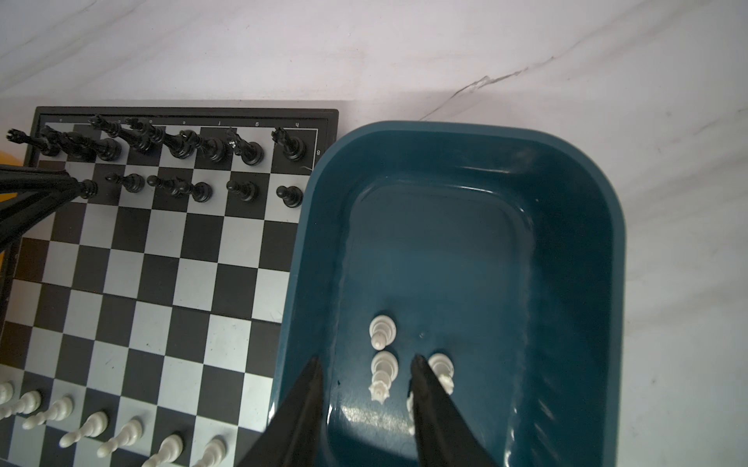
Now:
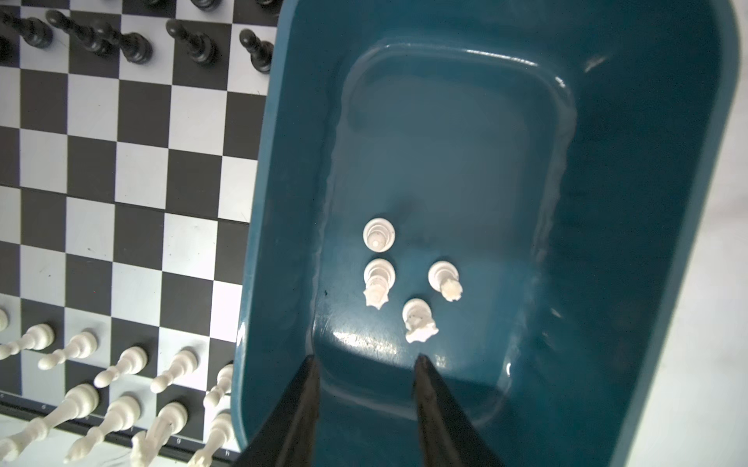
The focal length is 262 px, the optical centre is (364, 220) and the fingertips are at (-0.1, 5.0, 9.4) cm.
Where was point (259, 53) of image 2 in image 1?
[290, 197]
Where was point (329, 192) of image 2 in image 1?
[340, 295]
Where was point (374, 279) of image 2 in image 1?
[378, 374]
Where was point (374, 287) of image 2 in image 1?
[377, 382]
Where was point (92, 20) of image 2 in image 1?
[173, 174]
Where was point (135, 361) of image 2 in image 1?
[173, 450]
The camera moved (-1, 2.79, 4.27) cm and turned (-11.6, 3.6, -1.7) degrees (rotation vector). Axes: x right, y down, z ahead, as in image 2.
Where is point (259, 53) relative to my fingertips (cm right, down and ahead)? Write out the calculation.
Same point in image 1: (290, 197)
Lens distortion: small, but non-square pixels can throw off triangulation
Depth by eye ≈ 14.0 cm
Right of the camera ≈ -5.6 cm
Down from the camera ≈ -8.4 cm
Offset = (right, down, depth) - fingertips = (-5.6, -8.4, 14.0) - (-0.1, 5.0, 9.4) = (-5.5, -13.4, 4.6) cm
If I closed now, would that point be between the fingertips? no
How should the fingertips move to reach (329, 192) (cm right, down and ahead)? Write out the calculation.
Same point in image 1: (340, 295)
Lens distortion: small, but non-square pixels can throw off triangulation
Depth by eye ≈ 16.7 cm
Right of the camera = (x - centre x) × depth / focal length = (329 - 364) × 16.7 / 262 = -2.2 cm
Down from the camera = (y - centre y) × depth / focal length = (192 - 220) × 16.7 / 262 = -1.8 cm
Offset = (right, down, depth) - fingertips = (-2.2, -1.8, 16.7) - (-0.1, 5.0, 9.4) = (-2.1, -6.8, 7.3) cm
If I closed now, would that point be between the fingertips? no
